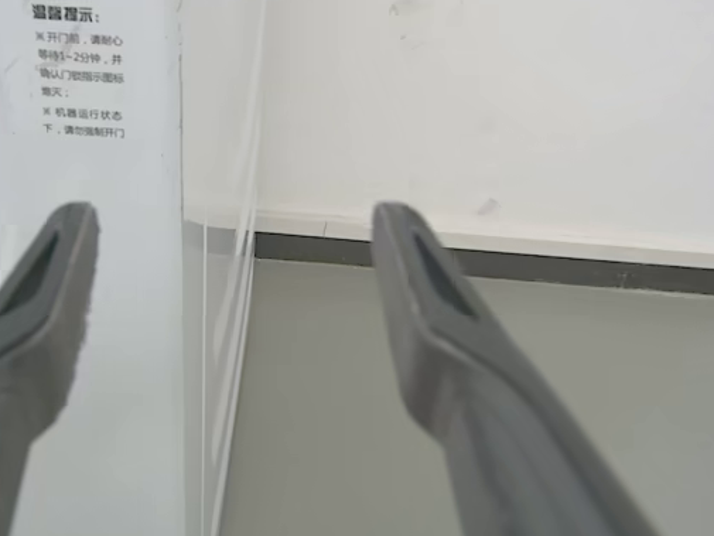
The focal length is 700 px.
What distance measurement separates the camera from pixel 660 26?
0.821 metres

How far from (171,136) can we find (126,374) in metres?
0.117

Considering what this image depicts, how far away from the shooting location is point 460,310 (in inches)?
3.72

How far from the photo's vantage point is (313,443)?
0.741 m

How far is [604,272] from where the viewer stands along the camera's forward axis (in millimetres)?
998

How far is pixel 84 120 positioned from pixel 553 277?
854 mm

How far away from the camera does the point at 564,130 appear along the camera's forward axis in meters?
0.888

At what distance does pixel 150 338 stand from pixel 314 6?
0.617 metres

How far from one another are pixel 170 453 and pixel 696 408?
2.286ft

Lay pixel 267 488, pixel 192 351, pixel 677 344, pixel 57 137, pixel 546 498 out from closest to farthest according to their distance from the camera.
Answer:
pixel 546 498, pixel 57 137, pixel 192 351, pixel 267 488, pixel 677 344

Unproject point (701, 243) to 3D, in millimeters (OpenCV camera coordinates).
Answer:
(434, -35, 980)

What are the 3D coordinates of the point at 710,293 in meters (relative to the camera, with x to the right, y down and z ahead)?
(0.460, 0.029, 1.025)

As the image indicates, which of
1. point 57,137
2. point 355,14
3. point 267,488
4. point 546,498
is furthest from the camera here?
point 355,14

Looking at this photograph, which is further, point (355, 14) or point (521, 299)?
point (521, 299)

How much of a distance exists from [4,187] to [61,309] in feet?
0.613

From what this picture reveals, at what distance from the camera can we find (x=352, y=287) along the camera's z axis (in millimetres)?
955

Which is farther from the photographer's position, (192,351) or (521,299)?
(521,299)

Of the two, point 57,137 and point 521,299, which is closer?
point 57,137

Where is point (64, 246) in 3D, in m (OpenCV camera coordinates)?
(-0.041, -0.003, 0.093)

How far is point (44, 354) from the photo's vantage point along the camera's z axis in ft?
0.264

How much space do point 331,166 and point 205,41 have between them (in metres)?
0.660

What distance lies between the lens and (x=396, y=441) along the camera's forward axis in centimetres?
75.8

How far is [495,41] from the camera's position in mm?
826
